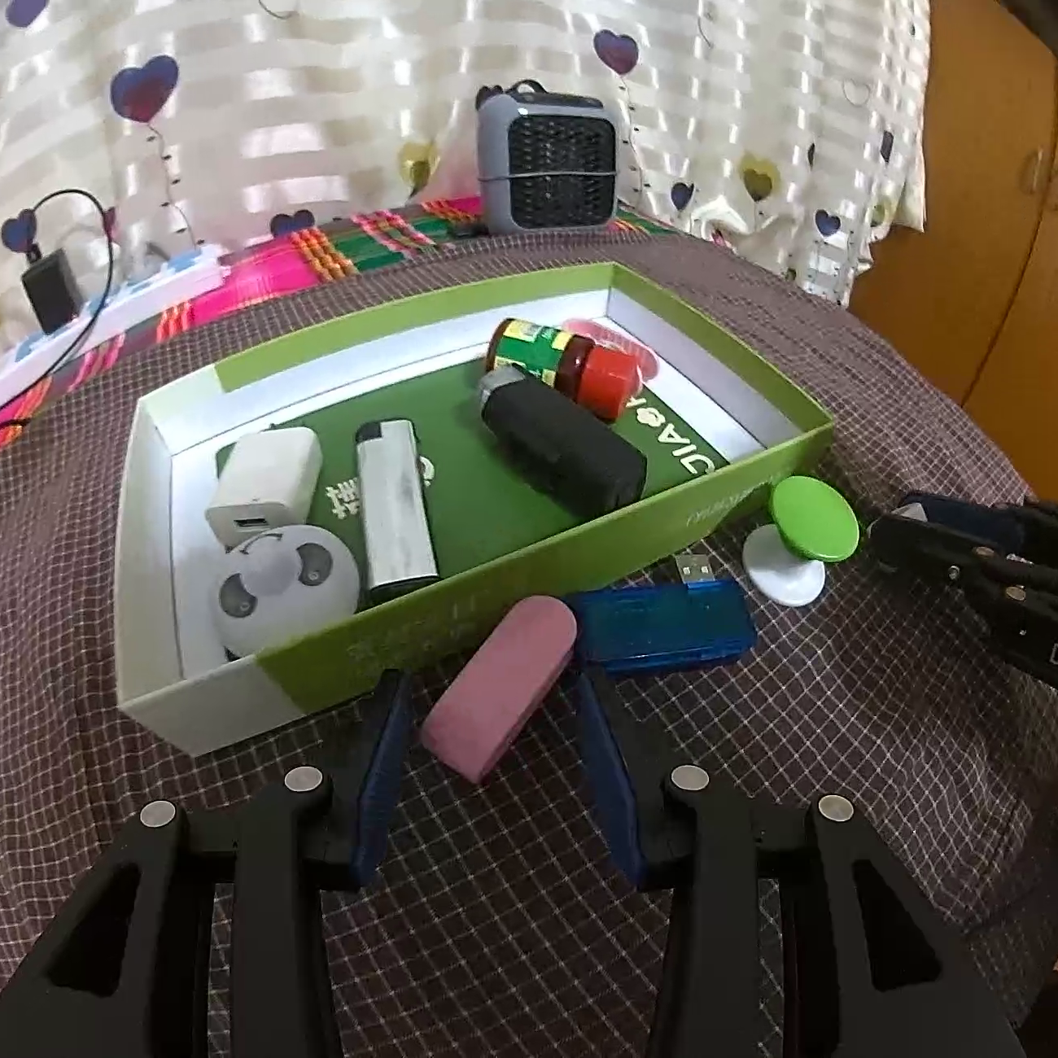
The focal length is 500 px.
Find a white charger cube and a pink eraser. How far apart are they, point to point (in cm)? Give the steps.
White charger cube: pixel (273, 468), depth ≈ 15.3 cm
Pink eraser: pixel (494, 696), depth ≈ 11.2 cm
Offset in the image plane ≈ 9.5 cm
Depth offset = 15.3 - 11.2 = 4.1 cm
Straight-line distance = sqrt(offset in the image plane^2 + depth offset^2) = sqrt(9.5^2 + 4.1^2) = 10.3 cm
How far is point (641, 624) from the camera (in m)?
0.130
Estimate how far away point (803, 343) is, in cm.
26.3
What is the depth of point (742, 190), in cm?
52.0
